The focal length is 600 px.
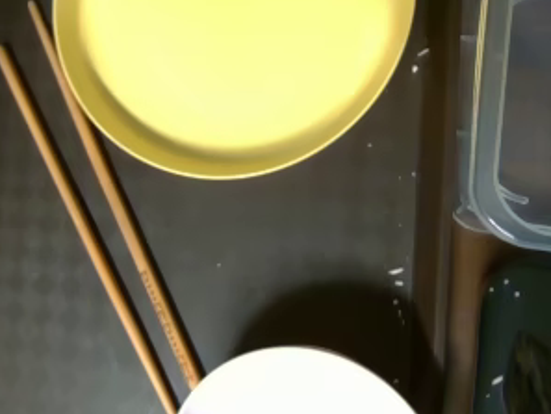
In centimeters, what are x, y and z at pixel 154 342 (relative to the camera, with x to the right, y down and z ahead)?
(-6.5, 7.2, 32.2)

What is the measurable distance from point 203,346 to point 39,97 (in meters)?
0.166

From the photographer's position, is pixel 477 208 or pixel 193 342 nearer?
pixel 477 208

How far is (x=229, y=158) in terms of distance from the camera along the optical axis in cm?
31.0

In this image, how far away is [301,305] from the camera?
31.2 centimetres

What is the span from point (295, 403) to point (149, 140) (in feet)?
0.498

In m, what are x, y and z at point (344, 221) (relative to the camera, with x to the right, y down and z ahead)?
(0.033, 0.007, 0.308)

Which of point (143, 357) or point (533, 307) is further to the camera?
point (143, 357)

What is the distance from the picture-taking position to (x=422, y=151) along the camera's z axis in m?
0.302

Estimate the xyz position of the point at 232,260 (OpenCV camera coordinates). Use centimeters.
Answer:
(-2.3, 2.8, 31.6)

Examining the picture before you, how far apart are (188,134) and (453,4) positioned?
0.480 feet

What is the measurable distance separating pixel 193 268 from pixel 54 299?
0.274 ft

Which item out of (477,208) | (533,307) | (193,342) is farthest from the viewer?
(193,342)

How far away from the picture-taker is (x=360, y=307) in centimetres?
30.8

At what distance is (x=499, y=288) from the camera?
300 mm

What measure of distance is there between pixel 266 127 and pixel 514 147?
0.384ft

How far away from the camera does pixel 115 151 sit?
322mm

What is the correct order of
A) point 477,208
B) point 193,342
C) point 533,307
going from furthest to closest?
1. point 193,342
2. point 533,307
3. point 477,208

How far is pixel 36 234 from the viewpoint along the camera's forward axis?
0.330m

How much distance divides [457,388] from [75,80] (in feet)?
0.805

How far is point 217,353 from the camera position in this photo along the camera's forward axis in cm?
31.9

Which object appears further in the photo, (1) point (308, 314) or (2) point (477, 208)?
(1) point (308, 314)

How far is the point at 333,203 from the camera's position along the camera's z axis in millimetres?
308
